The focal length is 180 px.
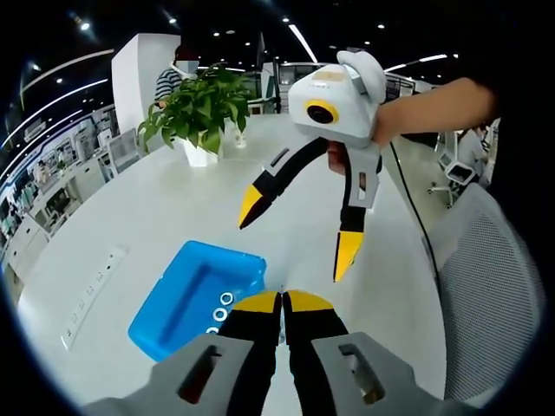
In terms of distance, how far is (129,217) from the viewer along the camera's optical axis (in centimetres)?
36.3

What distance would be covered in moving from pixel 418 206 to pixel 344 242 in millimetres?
1998

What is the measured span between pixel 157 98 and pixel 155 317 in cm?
142.6

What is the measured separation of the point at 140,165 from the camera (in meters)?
0.696

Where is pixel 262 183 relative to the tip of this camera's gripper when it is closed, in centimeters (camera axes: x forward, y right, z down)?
(7.9, -2.4, -8.5)

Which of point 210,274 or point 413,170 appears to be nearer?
point 210,274

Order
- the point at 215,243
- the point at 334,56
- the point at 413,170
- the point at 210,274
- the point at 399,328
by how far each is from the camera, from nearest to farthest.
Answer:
1. the point at 399,328
2. the point at 210,274
3. the point at 215,243
4. the point at 413,170
5. the point at 334,56

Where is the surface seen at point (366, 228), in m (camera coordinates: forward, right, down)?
(0.317, 0.159, 0.038)

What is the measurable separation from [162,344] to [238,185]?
39.1 centimetres

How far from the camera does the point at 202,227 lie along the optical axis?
0.334 metres

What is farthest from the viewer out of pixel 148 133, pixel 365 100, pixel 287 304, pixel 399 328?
pixel 148 133

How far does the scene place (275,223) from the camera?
1.117 feet

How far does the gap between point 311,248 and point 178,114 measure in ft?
1.646

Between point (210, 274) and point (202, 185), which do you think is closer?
point (210, 274)

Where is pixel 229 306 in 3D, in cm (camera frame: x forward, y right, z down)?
(20.6, -6.7, 12.7)

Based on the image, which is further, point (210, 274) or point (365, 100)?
point (210, 274)

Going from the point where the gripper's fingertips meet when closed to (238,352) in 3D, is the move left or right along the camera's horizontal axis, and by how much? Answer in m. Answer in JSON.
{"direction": "left", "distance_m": 0.018}

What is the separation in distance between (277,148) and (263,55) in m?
1.293

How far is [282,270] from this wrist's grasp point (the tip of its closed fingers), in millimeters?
143

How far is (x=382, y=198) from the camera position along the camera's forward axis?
0.391 meters

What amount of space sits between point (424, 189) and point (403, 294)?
2376 millimetres

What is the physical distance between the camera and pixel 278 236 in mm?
313

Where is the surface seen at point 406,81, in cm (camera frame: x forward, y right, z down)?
(369.3, 394.9, -402.8)

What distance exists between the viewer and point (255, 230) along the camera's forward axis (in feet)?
1.068

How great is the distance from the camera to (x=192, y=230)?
1.077 feet

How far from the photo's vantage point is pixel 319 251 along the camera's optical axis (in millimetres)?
280

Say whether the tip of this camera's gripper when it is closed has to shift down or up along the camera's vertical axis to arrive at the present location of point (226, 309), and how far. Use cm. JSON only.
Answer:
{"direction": "down", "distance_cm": 7.1}
